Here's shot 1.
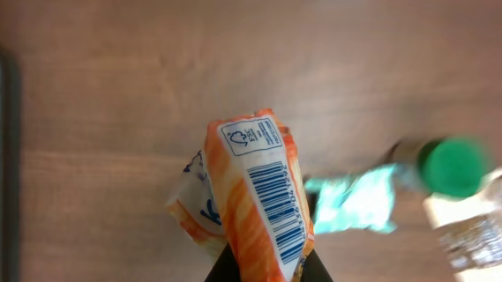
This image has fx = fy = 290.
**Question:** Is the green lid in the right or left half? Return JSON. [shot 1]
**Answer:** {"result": "right"}

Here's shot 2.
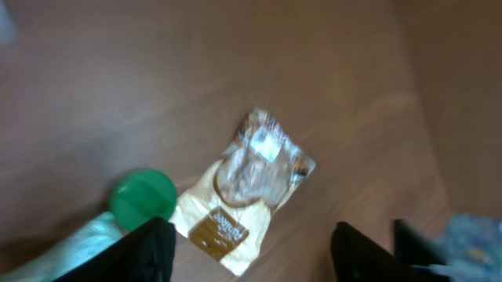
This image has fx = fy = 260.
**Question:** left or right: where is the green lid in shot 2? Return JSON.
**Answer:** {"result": "left"}

